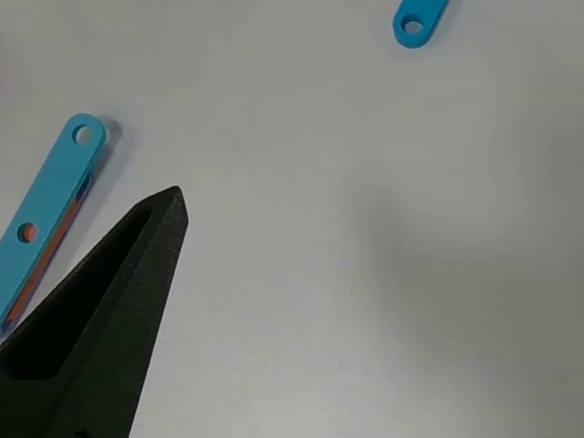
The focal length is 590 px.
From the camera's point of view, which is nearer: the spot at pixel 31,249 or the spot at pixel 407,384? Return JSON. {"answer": "spot at pixel 407,384"}
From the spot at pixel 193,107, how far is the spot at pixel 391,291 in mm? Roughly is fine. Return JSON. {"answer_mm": 125}
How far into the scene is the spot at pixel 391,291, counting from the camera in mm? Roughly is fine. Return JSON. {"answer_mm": 242}
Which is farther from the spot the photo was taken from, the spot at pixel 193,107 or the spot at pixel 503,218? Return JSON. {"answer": "spot at pixel 193,107"}
